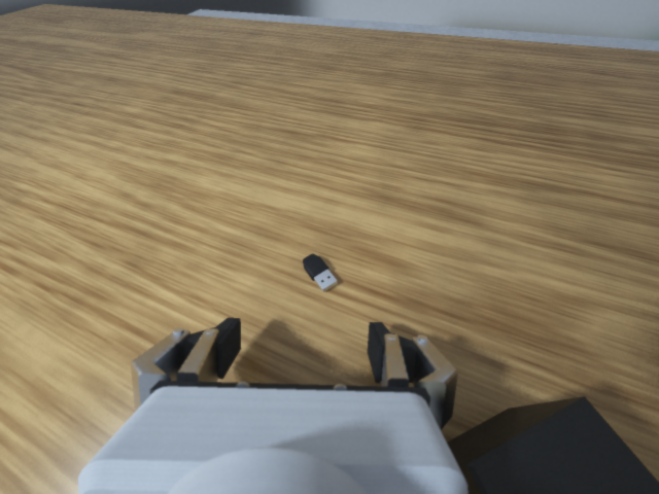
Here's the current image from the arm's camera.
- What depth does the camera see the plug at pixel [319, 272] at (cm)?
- The plug at pixel [319, 272] sits about 18.4 cm away.
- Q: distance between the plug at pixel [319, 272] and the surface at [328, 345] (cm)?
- ~4.9 cm
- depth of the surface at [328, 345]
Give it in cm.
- Around 16.1 cm.
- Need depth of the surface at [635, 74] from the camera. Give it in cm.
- I'd estimate 35.6 cm.
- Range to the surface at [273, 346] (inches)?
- It's roughly 6.4 in from the lens.
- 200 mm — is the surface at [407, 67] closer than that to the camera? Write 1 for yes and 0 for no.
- 0
